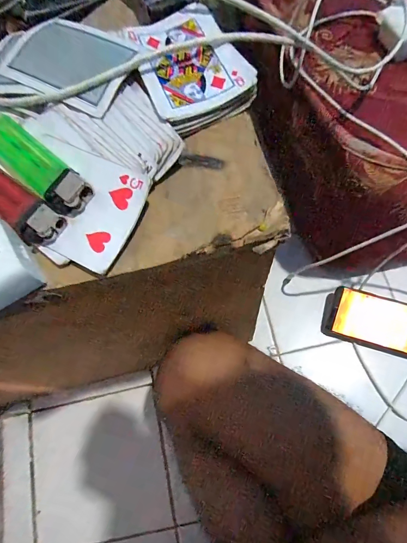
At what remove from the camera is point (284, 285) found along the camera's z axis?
522mm

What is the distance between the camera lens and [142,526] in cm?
40.7

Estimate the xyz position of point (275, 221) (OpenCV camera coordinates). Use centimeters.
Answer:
(4.3, -2.7, 18.9)

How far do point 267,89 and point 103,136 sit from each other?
27.1 cm

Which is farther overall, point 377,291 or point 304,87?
point 377,291

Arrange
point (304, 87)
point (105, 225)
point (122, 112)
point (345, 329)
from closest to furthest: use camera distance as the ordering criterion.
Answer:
1. point (105, 225)
2. point (122, 112)
3. point (304, 87)
4. point (345, 329)

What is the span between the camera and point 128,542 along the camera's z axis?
0.397 meters

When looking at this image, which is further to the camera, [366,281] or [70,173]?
[366,281]

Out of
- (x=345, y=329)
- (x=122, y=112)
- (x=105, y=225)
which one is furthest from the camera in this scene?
(x=345, y=329)

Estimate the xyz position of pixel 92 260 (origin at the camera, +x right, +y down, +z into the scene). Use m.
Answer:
(-0.062, -0.004, 0.186)

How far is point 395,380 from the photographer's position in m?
0.446

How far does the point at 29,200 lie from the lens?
19.4cm

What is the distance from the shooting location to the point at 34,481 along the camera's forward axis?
443 millimetres

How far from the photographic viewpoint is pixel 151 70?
229 mm

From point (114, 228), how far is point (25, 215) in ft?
0.160

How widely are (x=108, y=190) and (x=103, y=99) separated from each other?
65 mm

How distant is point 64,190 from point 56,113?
0.211ft

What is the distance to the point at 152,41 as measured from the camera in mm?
243

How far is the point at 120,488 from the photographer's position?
1.435 feet

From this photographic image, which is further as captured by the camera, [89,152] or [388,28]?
[388,28]

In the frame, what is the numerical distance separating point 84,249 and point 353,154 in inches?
12.19

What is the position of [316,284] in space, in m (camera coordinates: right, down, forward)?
(0.188, 0.026, 0.518)

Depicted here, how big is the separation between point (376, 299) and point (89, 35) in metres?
0.455
